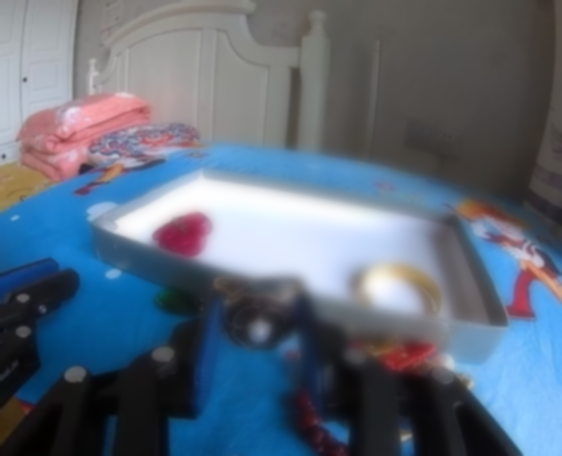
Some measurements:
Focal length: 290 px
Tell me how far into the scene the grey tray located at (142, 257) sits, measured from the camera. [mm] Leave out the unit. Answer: 183
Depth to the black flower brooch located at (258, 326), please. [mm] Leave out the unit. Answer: 107
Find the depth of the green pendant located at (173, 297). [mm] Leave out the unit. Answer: 172
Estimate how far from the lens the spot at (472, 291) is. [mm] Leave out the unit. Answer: 187
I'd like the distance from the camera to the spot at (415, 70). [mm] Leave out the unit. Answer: 713
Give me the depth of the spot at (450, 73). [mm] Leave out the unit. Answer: 663
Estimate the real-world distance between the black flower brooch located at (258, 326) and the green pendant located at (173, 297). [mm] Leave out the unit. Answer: 88
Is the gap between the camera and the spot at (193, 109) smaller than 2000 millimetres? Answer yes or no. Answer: Yes
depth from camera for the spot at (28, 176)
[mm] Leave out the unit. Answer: 919
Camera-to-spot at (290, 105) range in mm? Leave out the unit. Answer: 920
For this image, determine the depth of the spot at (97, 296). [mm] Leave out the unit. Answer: 169
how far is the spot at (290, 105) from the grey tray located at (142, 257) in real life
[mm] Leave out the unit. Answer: 862
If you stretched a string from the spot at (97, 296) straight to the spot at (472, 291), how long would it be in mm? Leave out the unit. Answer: 275
